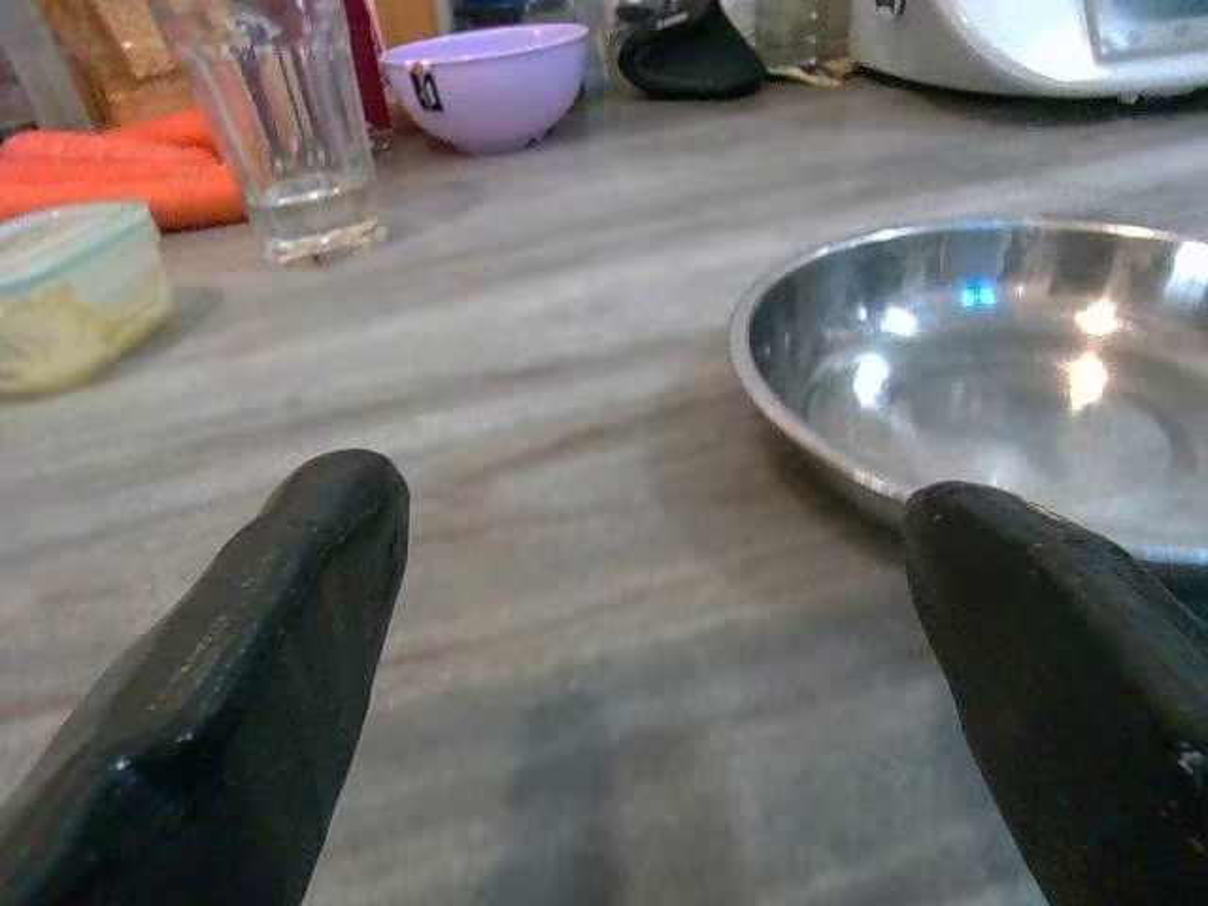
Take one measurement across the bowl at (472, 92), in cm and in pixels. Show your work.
True span ≈ 12.0 cm
Edges: (398, 99), (582, 82)
Apparent span = √((582 − 398)² + (99 − 82)²) = 185 px
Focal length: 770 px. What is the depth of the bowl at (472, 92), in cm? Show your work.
Depth = focal length × true span ÷ apparent span = 770 × 12.0 ÷ 185 = 49.9 cm
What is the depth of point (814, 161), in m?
0.412
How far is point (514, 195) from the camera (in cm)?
42.1
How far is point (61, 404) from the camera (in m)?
0.273
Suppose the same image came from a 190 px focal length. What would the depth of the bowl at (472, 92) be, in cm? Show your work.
Depth = focal length × true span ÷ apparent span = 190 × 12.0 ÷ 185 = 12.3 cm
